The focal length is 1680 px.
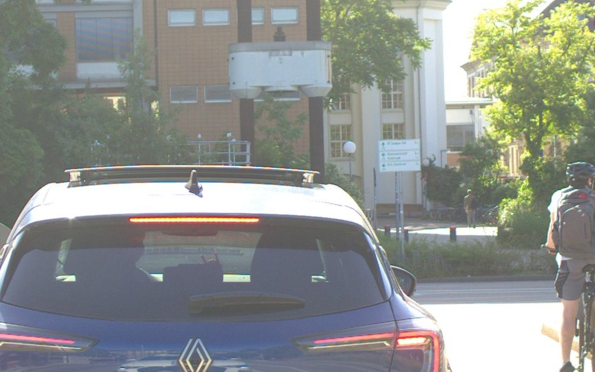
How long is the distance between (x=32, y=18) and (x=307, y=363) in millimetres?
50904

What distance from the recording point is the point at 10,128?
53.4 metres

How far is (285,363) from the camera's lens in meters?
4.89

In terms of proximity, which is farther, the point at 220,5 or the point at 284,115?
the point at 220,5

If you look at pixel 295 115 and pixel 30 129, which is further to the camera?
pixel 295 115

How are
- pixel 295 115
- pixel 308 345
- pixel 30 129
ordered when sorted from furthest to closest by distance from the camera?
pixel 295 115 > pixel 30 129 > pixel 308 345

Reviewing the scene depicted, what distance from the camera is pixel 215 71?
79525 millimetres

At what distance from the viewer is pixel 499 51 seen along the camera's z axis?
7922 centimetres

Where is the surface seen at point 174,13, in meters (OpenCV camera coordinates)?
(-5.83, -8.11, 79.46)

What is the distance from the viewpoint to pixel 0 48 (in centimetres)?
5348

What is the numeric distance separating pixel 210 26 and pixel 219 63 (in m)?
1.79

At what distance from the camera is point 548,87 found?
250ft

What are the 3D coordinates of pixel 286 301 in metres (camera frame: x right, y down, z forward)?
(-0.03, 0.34, 4.99)

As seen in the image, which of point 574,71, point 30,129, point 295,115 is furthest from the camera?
point 574,71

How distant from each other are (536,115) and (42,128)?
31.7 metres

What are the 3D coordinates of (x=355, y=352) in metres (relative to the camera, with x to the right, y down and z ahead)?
(0.17, 0.48, 4.94)

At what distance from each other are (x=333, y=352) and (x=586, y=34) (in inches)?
2984

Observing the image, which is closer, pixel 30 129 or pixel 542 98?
pixel 30 129

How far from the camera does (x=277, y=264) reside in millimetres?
5059

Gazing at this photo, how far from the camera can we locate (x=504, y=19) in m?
79.0

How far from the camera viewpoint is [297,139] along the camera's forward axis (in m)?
66.9

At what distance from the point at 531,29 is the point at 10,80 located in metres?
33.2

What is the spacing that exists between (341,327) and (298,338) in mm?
141
